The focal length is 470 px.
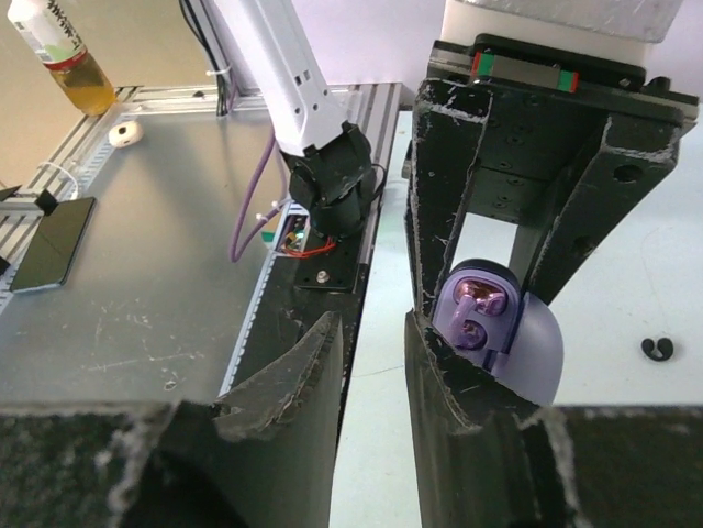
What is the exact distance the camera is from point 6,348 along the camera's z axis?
0.582 meters

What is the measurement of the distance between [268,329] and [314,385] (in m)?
0.452

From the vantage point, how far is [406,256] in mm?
560

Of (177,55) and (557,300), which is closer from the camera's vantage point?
(557,300)

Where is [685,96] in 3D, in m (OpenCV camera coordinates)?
(0.099, -0.050, 0.134)

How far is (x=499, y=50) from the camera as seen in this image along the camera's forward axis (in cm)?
13.5

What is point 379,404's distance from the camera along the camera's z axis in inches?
18.05

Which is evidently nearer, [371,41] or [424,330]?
[424,330]

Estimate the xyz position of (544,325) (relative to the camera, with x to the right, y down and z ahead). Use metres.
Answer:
(0.059, 0.019, 0.141)

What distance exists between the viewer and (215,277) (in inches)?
23.27

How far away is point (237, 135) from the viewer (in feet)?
2.509

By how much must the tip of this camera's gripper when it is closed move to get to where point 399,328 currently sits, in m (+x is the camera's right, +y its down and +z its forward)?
(0.045, 0.051, 0.355)

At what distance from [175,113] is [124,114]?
0.102 metres

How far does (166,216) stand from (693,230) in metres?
0.666

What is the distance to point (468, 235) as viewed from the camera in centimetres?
55.9

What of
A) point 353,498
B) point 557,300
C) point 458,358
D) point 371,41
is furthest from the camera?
point 371,41

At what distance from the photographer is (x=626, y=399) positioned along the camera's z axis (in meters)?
0.415

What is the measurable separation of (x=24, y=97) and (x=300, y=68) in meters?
1.552

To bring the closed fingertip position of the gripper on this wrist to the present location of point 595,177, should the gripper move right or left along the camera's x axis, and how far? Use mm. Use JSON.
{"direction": "right", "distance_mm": 64}

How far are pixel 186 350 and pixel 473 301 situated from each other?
0.446 metres

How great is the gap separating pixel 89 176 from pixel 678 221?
0.832 meters

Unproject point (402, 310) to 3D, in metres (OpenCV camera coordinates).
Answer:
(0.057, 0.051, 0.516)

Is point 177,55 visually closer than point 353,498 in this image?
No

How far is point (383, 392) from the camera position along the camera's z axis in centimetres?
46.5

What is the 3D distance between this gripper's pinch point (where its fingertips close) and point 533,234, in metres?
0.070

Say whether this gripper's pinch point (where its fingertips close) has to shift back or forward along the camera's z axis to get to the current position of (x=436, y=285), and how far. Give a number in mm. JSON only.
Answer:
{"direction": "forward", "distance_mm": 28}

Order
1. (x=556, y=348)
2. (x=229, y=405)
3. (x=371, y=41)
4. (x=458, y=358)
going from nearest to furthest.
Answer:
(x=229, y=405), (x=458, y=358), (x=556, y=348), (x=371, y=41)
